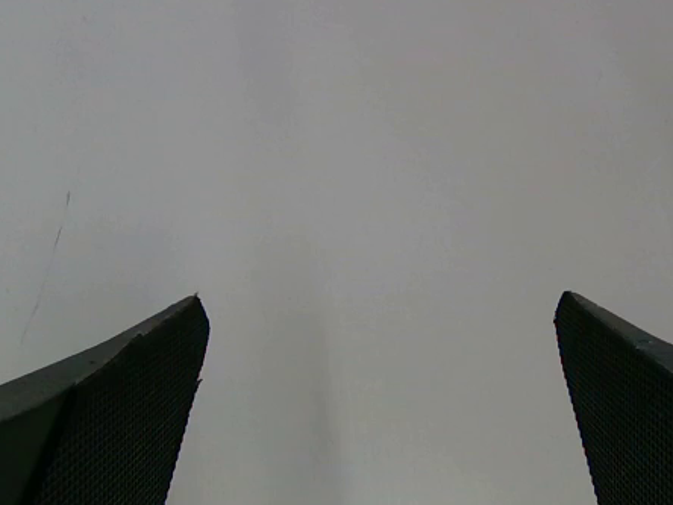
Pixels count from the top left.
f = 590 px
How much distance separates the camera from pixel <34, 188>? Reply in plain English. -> Roughly 37.5 cm from the viewpoint.
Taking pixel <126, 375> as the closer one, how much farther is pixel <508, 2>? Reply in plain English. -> Estimated 46.2 cm.
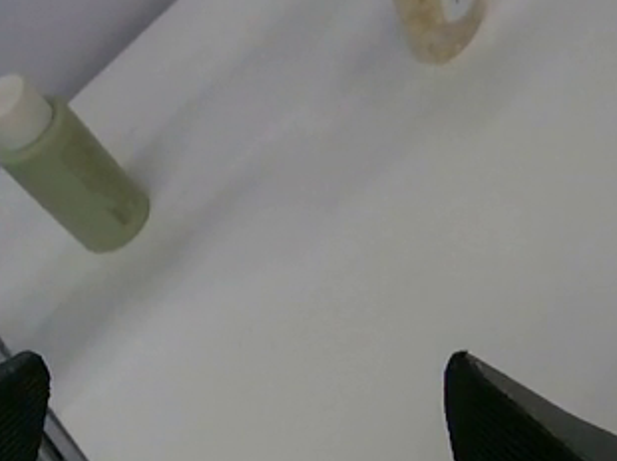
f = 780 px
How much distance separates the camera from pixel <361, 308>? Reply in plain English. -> Roughly 51.0 cm from the viewpoint.
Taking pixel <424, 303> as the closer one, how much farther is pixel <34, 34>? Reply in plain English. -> Estimated 30.5 cm.
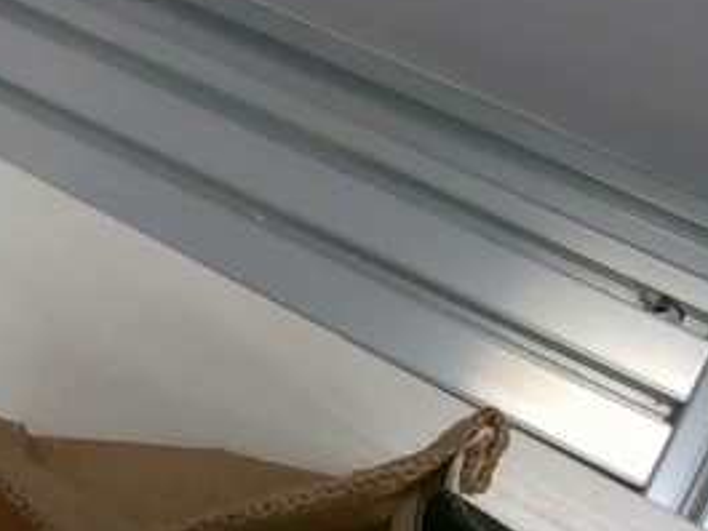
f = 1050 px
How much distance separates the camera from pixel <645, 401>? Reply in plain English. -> Roughly 33.8 cm from the viewpoint.
